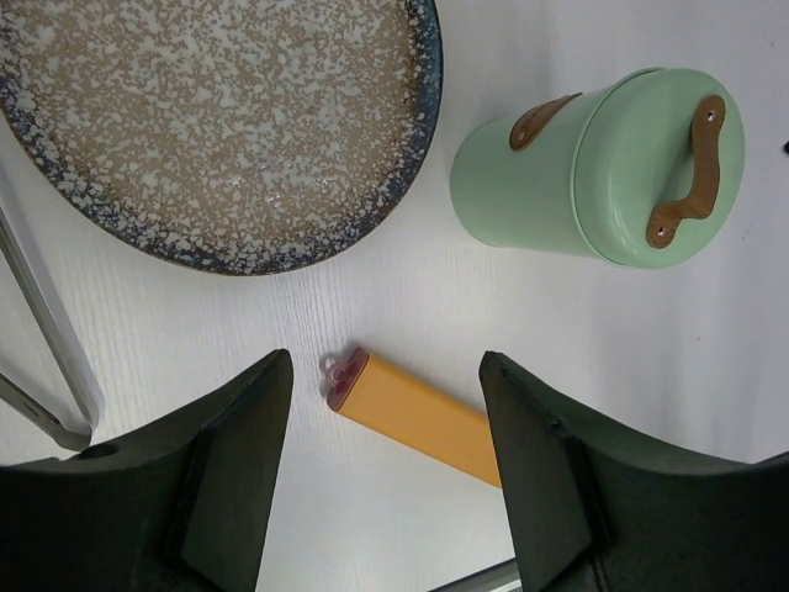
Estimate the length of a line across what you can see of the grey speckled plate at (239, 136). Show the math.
True size ~ 25.0 cm
Edges: (17, 137), (430, 137)
Size in pixels = 430 - 17 = 413 px
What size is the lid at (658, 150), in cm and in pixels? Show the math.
True size ~ 10.1 cm
Edges: (658, 70), (658, 267)
Size in pixels = 267 - 70 = 197 px
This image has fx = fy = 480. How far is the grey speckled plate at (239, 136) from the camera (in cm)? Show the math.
Depth = focal length * true size / size in pixels = 480 * 25.0 / 413 = 29.1 cm
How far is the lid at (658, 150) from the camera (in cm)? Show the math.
Depth = focal length * true size / size in pixels = 480 * 10.1 / 197 = 24.6 cm
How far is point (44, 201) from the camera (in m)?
0.287
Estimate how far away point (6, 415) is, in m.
0.299
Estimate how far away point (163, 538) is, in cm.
6.6
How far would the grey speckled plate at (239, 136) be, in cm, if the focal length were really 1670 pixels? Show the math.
Depth = focal length * true size / size in pixels = 1670 * 25.0 / 413 = 101.1 cm
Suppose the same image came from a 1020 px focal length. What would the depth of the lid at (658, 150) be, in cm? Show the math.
Depth = focal length * true size / size in pixels = 1020 * 10.1 / 197 = 52.3 cm
